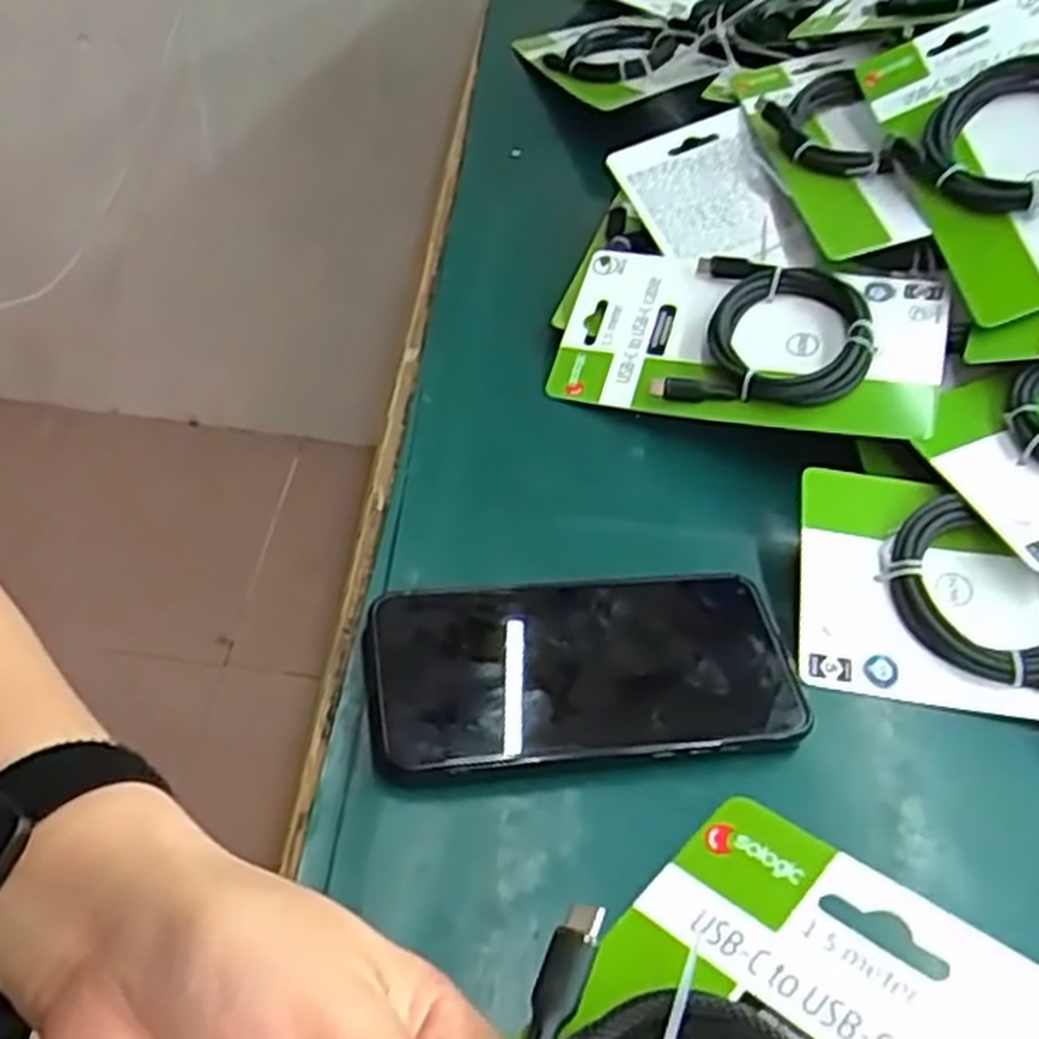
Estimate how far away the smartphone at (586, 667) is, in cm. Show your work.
Edge pixels: (367, 695), (786, 650)
True span parallel to the image plane ~ 15.7 cm
Apparent span = sqrt((786 - 367)**2 + (695 - 650)**2) = 421 px
Focal length ~ 1000 px
Distance from the camera = focal length * true span / apparent span = 1000 * 15.7 / 421 = 37.3 cm
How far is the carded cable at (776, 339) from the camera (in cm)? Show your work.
Edge pixels: (563, 327), (945, 362)
True span parallel to the image plane ~ 18.7 cm
Apparent span = sqrt((945 - 563)**2 + (362 - 327)**2) = 384 px
Distance from the camera = focal length * true span / apparent span = 1000 * 18.7 / 384 = 48.7 cm
